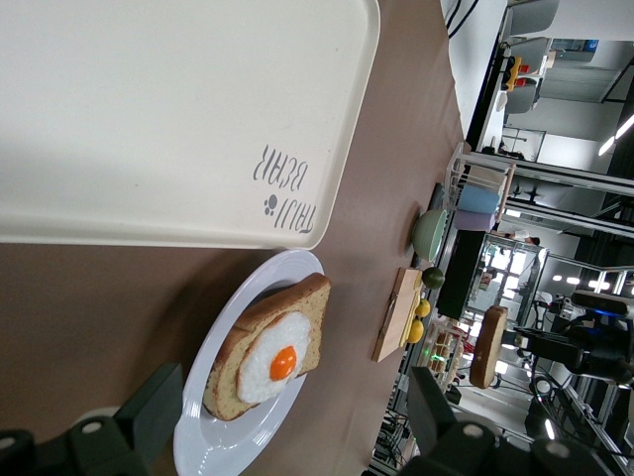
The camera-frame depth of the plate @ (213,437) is 0.324 metres.
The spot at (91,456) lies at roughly 0.092 metres from the camera.
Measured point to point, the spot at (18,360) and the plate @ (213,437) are 0.186 metres apart.
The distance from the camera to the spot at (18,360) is 0.183 metres.
